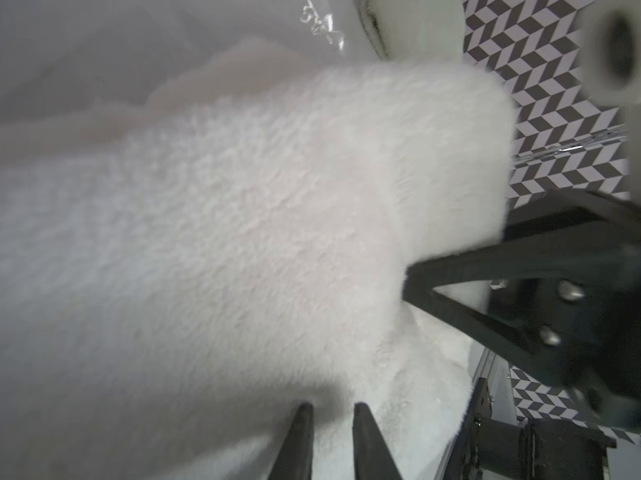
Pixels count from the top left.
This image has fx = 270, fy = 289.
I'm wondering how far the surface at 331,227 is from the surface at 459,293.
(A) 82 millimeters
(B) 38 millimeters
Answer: A
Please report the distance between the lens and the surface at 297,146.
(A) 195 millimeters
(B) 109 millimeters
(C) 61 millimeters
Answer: C
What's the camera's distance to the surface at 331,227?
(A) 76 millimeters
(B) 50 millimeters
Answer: A
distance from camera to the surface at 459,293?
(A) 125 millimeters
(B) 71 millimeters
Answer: A
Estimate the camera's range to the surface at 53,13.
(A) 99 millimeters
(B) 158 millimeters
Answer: A
